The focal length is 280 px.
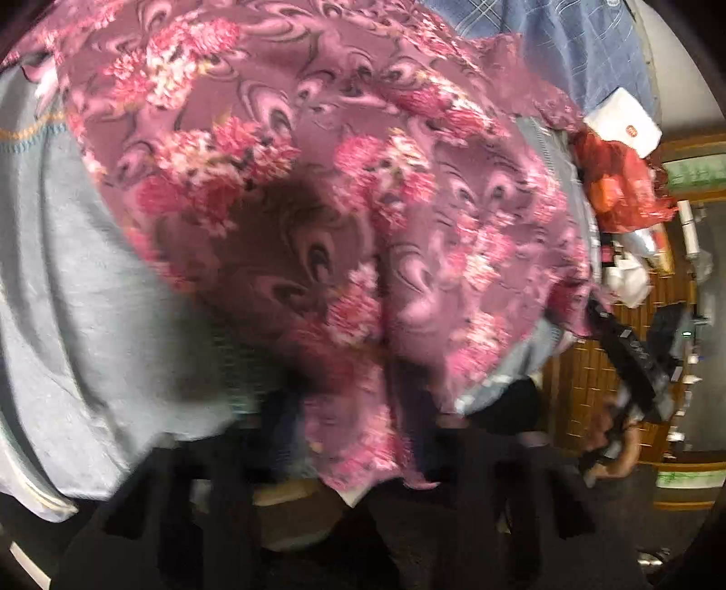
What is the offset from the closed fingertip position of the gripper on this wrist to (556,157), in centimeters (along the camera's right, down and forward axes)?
(32.5, -25.9, 18.3)

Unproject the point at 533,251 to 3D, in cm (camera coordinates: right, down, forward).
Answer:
(11.8, -3.1, 15.2)

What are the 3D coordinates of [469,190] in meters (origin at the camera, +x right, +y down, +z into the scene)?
(0.061, -0.056, 0.129)

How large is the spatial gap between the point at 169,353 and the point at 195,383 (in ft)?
0.054

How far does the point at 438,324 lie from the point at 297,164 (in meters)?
0.088

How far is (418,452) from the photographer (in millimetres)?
69

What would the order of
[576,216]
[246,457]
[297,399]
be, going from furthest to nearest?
1. [576,216]
2. [297,399]
3. [246,457]

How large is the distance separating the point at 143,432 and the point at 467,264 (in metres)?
0.172

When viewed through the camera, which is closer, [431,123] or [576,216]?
[431,123]

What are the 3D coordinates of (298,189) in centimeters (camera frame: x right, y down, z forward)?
(-2.0, -4.2, 10.2)

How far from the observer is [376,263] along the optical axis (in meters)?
0.105

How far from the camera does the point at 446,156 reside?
120 mm

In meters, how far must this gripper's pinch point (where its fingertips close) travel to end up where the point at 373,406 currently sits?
0.024

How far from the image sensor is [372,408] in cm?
11.1

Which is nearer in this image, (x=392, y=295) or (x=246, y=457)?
(x=246, y=457)

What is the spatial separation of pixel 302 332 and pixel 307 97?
106 mm

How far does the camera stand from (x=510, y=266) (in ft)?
0.487

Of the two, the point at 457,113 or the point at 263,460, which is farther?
the point at 457,113

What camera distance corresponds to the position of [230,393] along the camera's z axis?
10.9 centimetres

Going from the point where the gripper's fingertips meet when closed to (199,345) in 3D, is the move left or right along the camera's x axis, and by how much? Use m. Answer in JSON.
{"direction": "left", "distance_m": 0.063}

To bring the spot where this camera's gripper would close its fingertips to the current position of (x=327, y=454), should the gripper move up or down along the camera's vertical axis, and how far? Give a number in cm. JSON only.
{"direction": "down", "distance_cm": 3.3}

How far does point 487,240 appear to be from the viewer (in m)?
0.138

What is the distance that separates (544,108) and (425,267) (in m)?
0.558

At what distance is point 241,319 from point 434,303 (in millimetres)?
80

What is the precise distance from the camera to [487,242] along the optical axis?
0.454 ft

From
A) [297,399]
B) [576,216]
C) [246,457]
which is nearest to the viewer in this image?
[246,457]

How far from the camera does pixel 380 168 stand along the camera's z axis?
103 mm
